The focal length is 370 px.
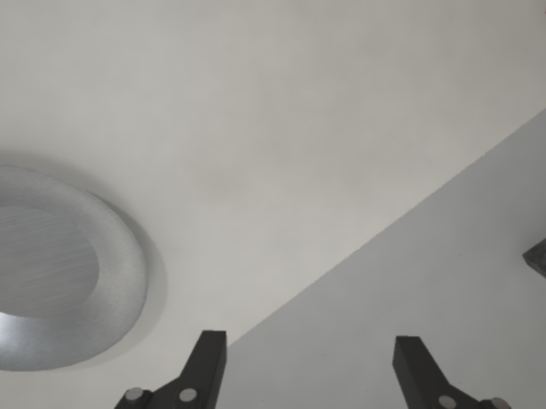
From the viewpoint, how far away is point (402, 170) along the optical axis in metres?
0.269

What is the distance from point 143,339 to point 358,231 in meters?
0.189

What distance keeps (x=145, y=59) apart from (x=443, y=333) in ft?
4.748

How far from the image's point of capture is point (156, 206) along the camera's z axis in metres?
0.253

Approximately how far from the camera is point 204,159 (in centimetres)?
24.4

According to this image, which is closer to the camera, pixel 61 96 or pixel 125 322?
pixel 61 96

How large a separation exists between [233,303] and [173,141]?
0.137 meters

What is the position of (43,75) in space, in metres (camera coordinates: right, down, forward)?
(-0.126, -0.071, 0.211)

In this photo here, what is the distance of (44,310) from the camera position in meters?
0.270

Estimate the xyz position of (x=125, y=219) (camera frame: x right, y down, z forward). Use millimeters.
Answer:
(-98, 10, 254)

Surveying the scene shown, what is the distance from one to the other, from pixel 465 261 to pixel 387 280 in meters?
0.278

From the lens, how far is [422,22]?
227 millimetres

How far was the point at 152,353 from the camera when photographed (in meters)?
0.307

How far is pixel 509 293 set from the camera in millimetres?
1313

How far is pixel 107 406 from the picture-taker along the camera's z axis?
324 mm

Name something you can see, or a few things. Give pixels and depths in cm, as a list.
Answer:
- plate (26, 269): 25.5 cm

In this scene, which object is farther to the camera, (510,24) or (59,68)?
(510,24)

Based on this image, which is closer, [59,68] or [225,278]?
[59,68]
